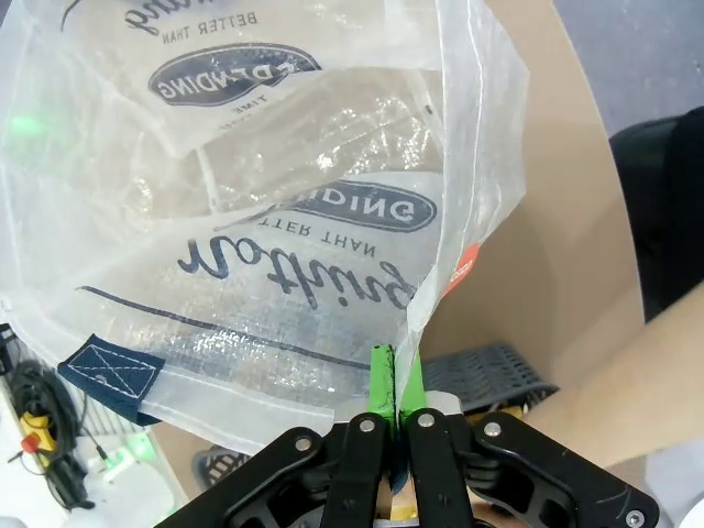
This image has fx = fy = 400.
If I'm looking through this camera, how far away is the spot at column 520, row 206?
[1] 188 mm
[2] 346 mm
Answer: 2
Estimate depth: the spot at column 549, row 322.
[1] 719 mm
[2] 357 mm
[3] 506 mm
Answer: 2
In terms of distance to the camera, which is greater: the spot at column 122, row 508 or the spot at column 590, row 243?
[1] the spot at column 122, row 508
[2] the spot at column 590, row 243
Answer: 1
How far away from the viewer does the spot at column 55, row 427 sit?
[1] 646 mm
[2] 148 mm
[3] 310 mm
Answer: 1
